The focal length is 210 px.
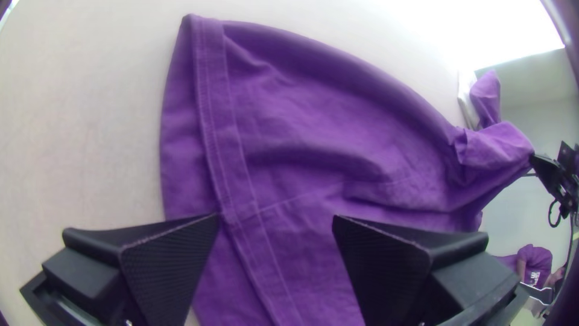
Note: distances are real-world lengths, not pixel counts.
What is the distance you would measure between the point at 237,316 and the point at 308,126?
0.142 m

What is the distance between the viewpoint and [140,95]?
0.108 metres

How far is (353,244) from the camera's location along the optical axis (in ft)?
0.278

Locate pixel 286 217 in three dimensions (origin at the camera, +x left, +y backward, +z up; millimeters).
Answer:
(-7, -128, -31)

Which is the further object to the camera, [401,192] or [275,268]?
[401,192]

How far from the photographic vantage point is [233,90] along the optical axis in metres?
0.118

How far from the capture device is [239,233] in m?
0.117

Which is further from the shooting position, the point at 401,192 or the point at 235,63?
the point at 401,192

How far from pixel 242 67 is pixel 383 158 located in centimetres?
13.7

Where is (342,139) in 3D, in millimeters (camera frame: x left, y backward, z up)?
(-49, -145, 20)

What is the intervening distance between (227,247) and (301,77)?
0.412 feet

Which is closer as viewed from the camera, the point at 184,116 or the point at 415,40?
the point at 184,116

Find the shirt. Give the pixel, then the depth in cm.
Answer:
(289,133), 12.6 cm

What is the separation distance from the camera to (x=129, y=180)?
10.4 cm

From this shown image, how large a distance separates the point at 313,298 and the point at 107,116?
0.649 ft

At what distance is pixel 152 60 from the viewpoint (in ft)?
0.365

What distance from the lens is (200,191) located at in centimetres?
11.5

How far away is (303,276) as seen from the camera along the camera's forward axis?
0.442 feet
